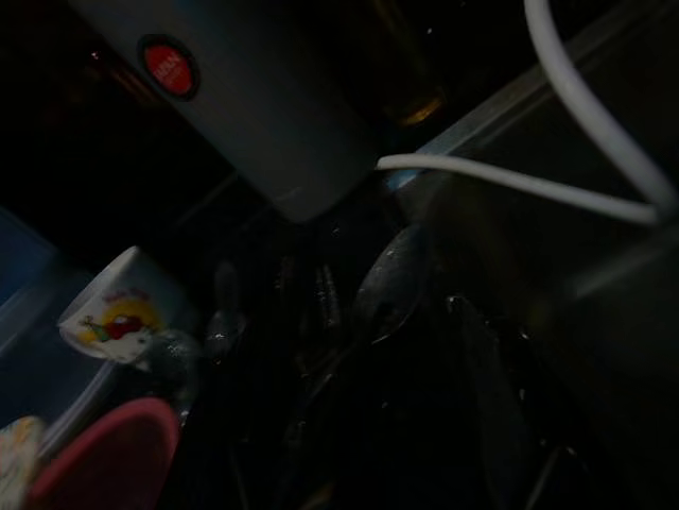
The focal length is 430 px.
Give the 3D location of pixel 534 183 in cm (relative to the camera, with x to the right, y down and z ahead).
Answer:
(14.4, -5.2, 32.0)

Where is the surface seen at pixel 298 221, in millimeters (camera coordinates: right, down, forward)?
(-37, -28, 384)

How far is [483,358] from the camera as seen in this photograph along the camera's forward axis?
8.2cm

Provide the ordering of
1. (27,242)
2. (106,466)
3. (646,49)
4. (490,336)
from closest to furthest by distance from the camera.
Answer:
1. (490,336)
2. (106,466)
3. (646,49)
4. (27,242)

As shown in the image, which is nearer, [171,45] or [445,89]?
[171,45]

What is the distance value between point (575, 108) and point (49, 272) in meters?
0.447

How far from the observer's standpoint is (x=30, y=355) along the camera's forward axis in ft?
1.201

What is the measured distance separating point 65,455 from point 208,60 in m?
0.284

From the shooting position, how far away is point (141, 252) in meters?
0.361

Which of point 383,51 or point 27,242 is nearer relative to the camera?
point 383,51

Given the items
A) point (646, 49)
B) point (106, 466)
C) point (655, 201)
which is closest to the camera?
point (655, 201)

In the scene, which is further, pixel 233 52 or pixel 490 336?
pixel 233 52

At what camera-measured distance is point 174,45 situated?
29.1 cm

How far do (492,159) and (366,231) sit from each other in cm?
13.0

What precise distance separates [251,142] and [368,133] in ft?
0.339

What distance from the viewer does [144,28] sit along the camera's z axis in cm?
28.6

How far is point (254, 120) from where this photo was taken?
0.324m

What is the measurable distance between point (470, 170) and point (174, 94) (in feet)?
0.758

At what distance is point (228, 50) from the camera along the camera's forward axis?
0.297 meters

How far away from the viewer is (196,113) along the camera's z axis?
0.327 meters

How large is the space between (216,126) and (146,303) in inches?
5.88

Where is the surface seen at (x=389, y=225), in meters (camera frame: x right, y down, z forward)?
(0.035, -0.019, 0.311)

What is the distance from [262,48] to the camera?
0.306 meters
